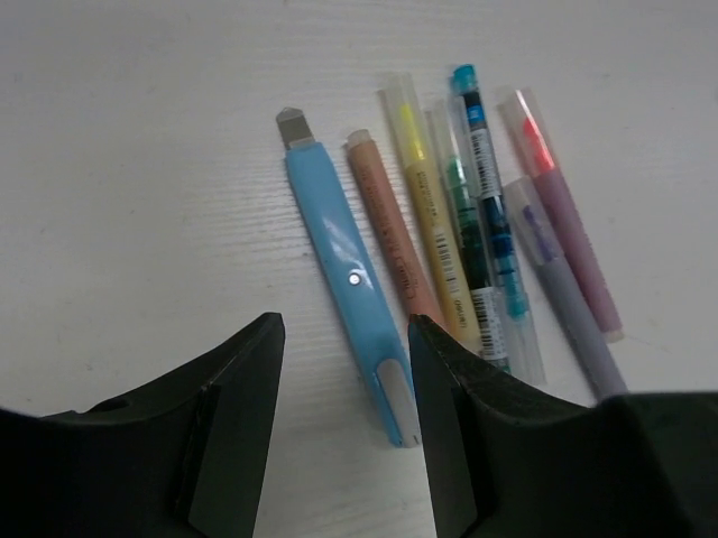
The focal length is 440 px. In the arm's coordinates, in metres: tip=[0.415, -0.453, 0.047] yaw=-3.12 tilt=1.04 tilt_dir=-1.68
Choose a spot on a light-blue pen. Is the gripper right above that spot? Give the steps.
Light-blue pen: pixel (344, 268)
Spot straight below the gripper: (332, 324)
Gap right in the picture ~ 0.003 m
Gap up in the picture ~ 0.022 m
Picture right, in the arm's axes = (cos(yaw), sin(yaw)) = (cos(-3.12), sin(-3.12)) = (-1.000, -0.022)
Picture up, in the arm's axes = (-sin(yaw), cos(yaw)) = (0.022, -1.000)
Move = gap right * picture right + gap up * picture up = 0.003 * (-1.000, -0.022) + 0.022 * (0.022, -1.000) = (-0.003, -0.022) m
New position = tip + move = (0.415, -0.453) + (-0.003, -0.022) = (0.412, -0.475) m
Distance to move = sqrt((-0.003)**2 + (-0.022)**2) = 0.022 m
Lined up (within 0.02 m)? 0.022 >= 0.02, so no
